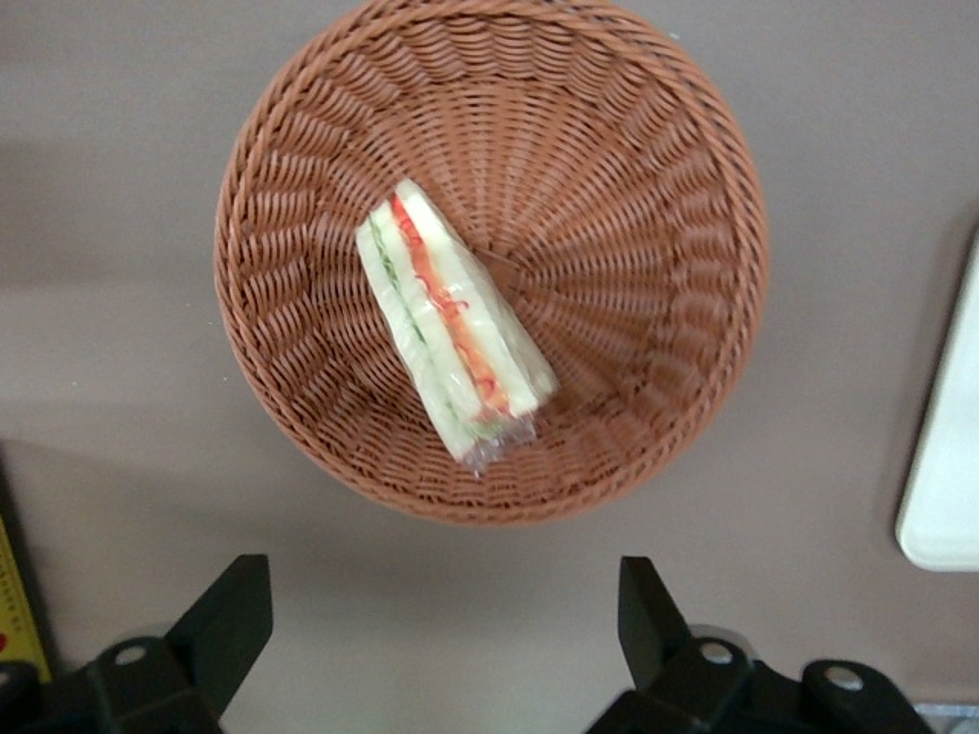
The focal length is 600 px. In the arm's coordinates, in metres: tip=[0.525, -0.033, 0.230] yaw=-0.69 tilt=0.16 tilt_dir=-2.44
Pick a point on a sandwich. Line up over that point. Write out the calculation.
Sandwich: at (452, 341)
Where the gripper would land: (471, 416)
Offset right in the image ≈ -0.010 m
Offset up in the image ≈ 0.027 m
Image right, in the arm's axes = (cos(yaw), sin(yaw)) = (cos(-0.69), sin(-0.69)) = (0.771, -0.637)
Image up, in the arm's axes = (-sin(yaw), cos(yaw)) = (0.637, 0.771)
Move = offset right × image right + offset up × image up = -0.010 × (0.771, -0.637) + 0.027 × (0.637, 0.771) = (0.009, 0.027) m
New position = tip + move = (0.525, -0.033) + (0.009, 0.027) = (0.534, -0.006) m
Distance to move = √(0.009² + 0.027²) = 0.028 m
Lined up before the move (within 0.02 m)? 0.028 ≥ 0.02, so no
